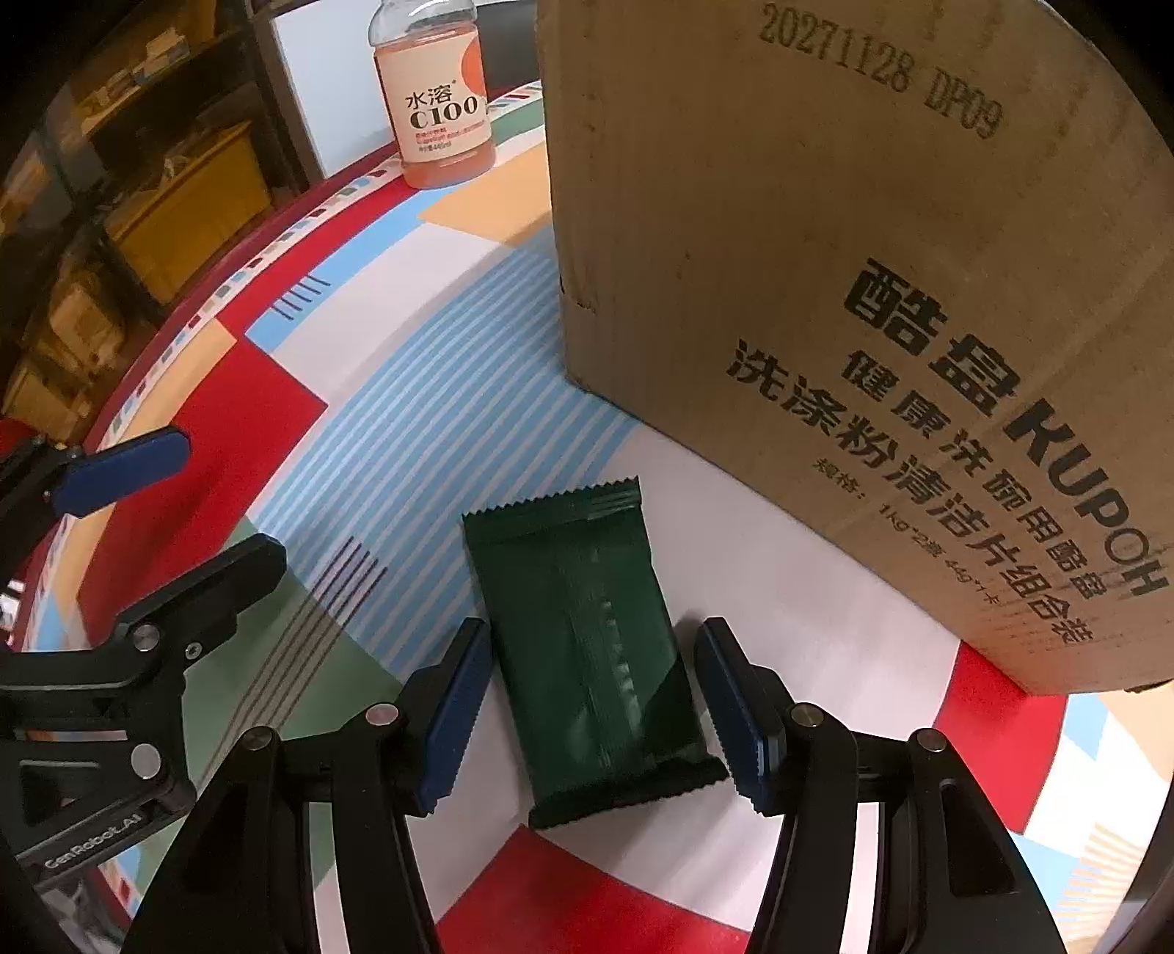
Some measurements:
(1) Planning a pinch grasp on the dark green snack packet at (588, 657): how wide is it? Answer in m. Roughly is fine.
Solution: Looks like 0.05 metres.
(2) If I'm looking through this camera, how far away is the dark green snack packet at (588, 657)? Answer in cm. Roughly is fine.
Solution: Roughly 11 centimetres.
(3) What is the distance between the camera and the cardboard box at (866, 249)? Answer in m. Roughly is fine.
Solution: Roughly 0.05 metres from the viewpoint.
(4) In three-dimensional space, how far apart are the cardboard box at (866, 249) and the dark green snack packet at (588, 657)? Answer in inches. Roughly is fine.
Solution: Best guess: 4 inches.
